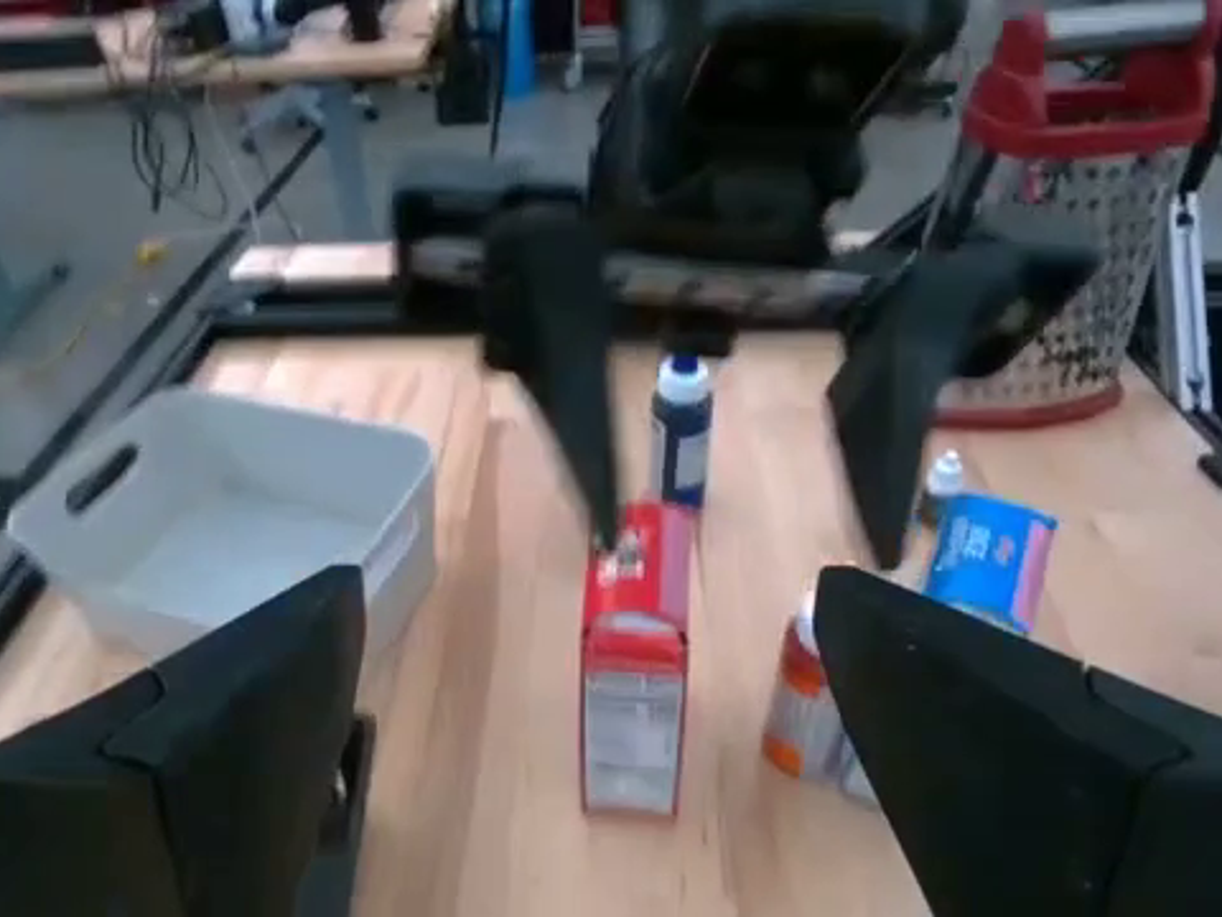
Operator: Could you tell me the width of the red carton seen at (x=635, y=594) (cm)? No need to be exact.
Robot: About 4 cm, judging by the image.
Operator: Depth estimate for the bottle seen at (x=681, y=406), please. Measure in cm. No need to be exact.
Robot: About 46 cm.
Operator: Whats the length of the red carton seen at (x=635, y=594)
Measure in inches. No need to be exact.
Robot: Somewhere around 5 in.
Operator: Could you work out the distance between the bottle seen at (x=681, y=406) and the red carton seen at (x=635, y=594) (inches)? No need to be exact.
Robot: Around 7 in, point to point.
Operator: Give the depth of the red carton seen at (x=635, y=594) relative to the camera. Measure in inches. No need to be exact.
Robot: The red carton seen at (x=635, y=594) sits about 11 in away.
